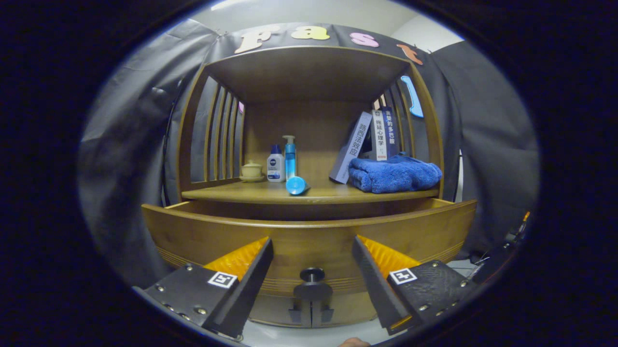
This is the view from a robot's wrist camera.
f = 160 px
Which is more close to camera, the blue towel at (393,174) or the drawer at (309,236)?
The drawer

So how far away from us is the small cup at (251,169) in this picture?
49.6cm

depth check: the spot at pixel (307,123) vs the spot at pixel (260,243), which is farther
The spot at pixel (307,123)

